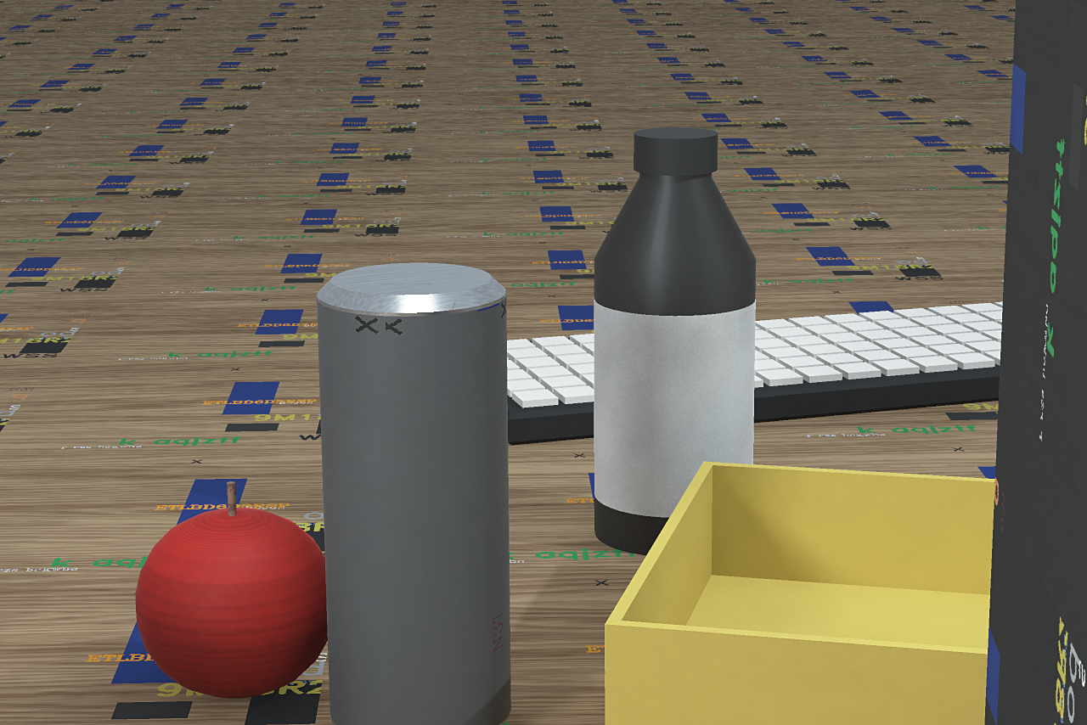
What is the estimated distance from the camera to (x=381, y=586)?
619 mm

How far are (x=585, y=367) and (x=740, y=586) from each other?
262 mm

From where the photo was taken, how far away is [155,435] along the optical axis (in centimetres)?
96.4

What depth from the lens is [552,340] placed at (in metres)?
1.059

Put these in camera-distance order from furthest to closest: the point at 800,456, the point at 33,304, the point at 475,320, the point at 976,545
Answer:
the point at 33,304, the point at 800,456, the point at 976,545, the point at 475,320

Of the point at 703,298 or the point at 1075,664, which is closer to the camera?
the point at 1075,664

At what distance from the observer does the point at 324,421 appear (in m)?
0.623

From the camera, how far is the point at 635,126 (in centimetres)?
190.9

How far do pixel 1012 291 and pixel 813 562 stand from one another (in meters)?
0.347

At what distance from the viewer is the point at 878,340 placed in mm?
1059

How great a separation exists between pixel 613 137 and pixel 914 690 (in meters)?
1.278

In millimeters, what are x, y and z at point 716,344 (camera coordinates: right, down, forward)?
(61, -6, 785)

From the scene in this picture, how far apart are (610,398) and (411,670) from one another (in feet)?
0.658

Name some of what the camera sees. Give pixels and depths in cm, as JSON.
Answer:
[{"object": "can", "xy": [415, 495], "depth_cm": 61.1}]

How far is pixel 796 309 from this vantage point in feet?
3.939

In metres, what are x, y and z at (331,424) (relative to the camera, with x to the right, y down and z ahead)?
(-0.059, 0.017, 0.618)

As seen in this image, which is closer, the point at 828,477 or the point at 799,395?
the point at 828,477

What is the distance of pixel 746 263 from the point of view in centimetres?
78.9
